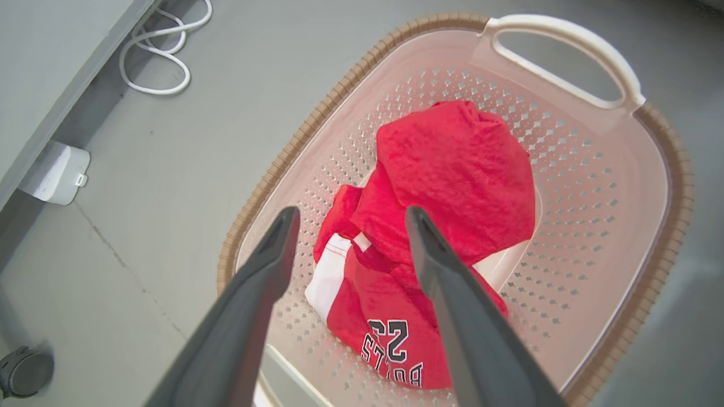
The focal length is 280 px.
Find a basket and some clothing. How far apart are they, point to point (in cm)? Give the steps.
Basket: pixel (579, 278), depth ≈ 19.5 cm
Clothing: pixel (453, 167), depth ≈ 20.9 cm
Difference across the image ≈ 12.0 cm
Depth difference = 20.9 − 19.5 = 1.4 cm
Total distance = √(difference across the image² + depth difference²) = √(12.0² + 1.4²) = 12.1 cm
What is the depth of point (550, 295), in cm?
21.3
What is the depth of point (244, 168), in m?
0.38
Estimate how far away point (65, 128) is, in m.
0.45
